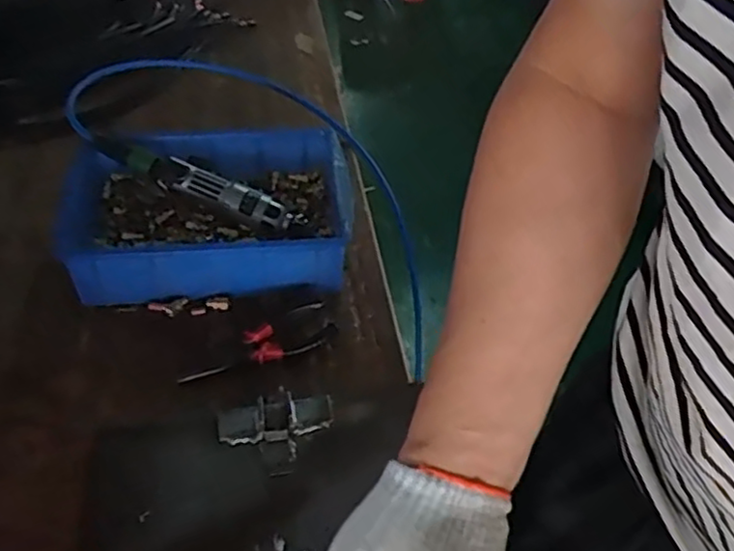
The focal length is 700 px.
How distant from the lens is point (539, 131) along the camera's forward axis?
37.2 cm

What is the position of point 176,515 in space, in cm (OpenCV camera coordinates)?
(-15.2, 19.2, 55.9)

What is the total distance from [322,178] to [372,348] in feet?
0.764

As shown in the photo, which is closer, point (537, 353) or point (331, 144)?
point (537, 353)

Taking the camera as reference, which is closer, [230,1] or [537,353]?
[537,353]

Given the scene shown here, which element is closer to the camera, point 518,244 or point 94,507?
point 518,244

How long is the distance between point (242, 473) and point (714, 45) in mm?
484

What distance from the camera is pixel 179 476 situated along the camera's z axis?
22.94 inches

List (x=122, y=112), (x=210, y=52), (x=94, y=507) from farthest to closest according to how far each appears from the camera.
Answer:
(x=210, y=52) > (x=122, y=112) > (x=94, y=507)

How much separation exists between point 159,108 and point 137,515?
0.622 m

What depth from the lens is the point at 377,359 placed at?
0.707 meters

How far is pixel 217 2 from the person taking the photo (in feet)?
3.916

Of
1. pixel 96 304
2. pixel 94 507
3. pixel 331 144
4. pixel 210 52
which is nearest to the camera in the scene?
pixel 94 507

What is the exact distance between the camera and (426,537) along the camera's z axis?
1.130ft

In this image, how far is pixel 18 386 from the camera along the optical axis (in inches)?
25.33

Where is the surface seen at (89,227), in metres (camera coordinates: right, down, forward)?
(-0.302, -0.053, 0.764)

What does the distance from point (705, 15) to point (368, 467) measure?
1.476ft

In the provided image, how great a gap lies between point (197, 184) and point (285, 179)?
0.118m

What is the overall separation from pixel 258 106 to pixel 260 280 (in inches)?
17.42

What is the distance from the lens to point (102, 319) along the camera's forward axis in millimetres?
708

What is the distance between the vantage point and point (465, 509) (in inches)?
14.05

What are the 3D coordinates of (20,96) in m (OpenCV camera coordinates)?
(-0.446, -0.231, 0.905)

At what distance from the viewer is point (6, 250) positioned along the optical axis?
29.04 inches
